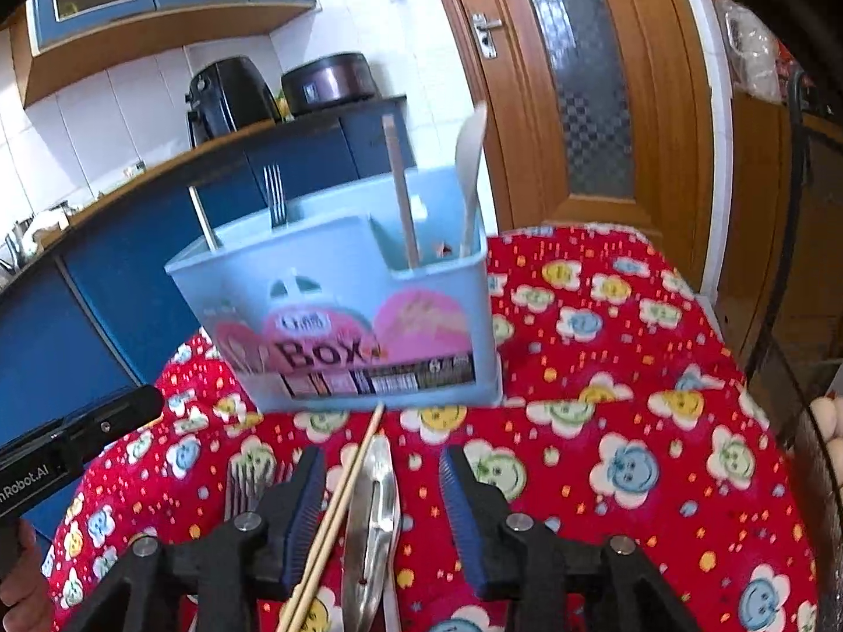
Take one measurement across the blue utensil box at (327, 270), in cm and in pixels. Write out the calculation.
Actual span ≈ 14.2 cm
Edges: (319, 192), (342, 409)
Span in the image = sqrt((342 - 319)^2 + (409 - 192)^2) = 218 px
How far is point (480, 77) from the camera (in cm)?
90.2
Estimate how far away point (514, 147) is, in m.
1.05
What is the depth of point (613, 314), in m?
0.24
